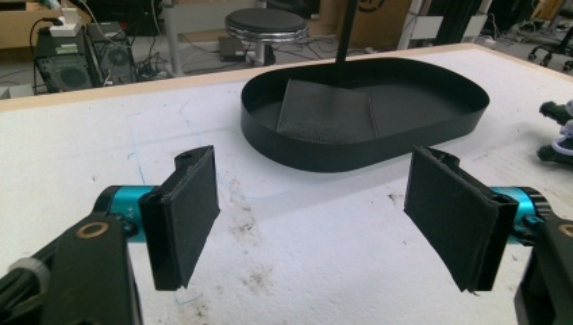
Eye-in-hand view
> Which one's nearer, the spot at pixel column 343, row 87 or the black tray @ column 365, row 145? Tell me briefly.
The black tray @ column 365, row 145, by the look of it.
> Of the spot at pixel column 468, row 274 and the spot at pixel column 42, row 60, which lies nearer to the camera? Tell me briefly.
It looks like the spot at pixel column 468, row 274 is nearer.
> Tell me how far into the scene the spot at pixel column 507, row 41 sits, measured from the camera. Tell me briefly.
Maybe 122.5 inches.
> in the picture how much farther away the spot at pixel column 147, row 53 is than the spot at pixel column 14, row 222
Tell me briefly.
It's 70.4 inches deeper.
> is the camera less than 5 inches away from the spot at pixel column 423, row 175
yes
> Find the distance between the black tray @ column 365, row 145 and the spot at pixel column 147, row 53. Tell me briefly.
It's about 83.9 inches.
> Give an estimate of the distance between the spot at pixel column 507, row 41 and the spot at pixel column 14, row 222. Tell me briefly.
Looks like 161.2 inches.
